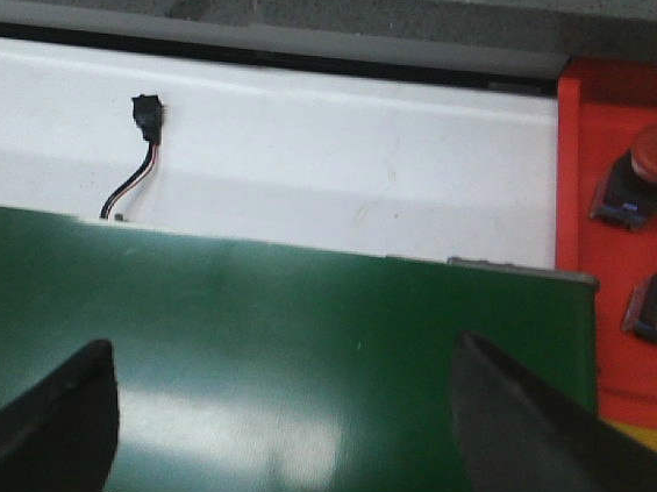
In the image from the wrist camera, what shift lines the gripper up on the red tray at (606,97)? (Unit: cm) 22.8 cm to the right; 1.0 cm up
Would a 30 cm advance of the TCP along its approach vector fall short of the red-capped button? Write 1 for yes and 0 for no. 0
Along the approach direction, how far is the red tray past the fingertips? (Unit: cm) about 32.5 cm
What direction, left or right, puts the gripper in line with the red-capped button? right
